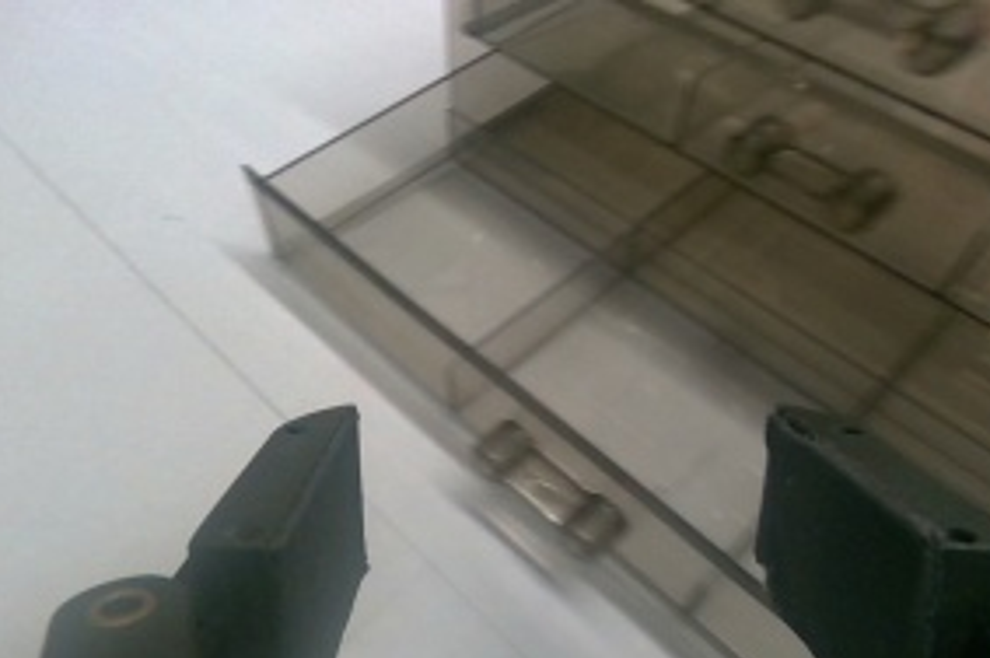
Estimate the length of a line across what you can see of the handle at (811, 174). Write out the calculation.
Physical size ≈ 3.7 cm
Edges: (733, 134), (882, 211)
Size in the image = √((882 − 733)² + (211 − 134)²) = 168 px
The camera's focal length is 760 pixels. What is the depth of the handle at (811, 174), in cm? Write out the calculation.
Distance = focal length × physical size ÷ size in the image = 760 × 3.7 ÷ 168 = 16.7 cm
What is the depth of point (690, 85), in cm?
17.6
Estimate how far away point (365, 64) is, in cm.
28.0
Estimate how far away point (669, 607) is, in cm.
16.0
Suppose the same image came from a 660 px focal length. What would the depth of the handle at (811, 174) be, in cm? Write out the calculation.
Distance = focal length × physical size ÷ size in the image = 660 × 3.7 ÷ 168 = 14.5 cm
